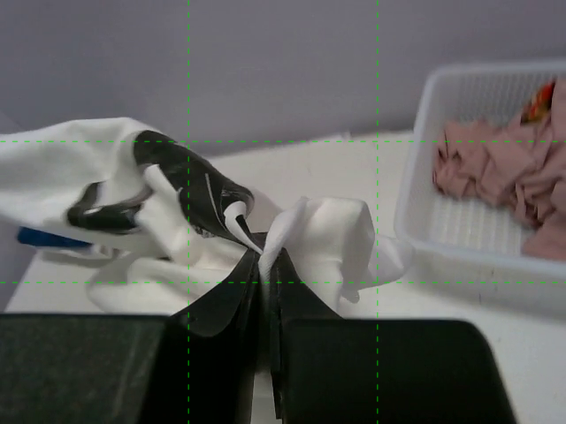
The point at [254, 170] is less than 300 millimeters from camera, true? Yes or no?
No
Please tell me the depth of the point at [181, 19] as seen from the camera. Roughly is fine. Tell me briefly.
I'd estimate 555 millimeters.
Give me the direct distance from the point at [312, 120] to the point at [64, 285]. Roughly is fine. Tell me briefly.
623 millimeters
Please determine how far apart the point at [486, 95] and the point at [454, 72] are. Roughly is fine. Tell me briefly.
About 65 millimeters.
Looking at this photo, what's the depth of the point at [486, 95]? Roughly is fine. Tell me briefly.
552 millimeters or so.
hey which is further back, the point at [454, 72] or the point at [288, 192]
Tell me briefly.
The point at [288, 192] is more distant.
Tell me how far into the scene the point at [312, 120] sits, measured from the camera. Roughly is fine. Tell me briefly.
The point at [312, 120] sits about 699 millimeters away.
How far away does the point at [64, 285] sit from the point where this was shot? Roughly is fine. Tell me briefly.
Close to 722 millimeters.
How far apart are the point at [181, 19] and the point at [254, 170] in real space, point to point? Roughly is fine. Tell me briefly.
Somewhere around 301 millimeters.
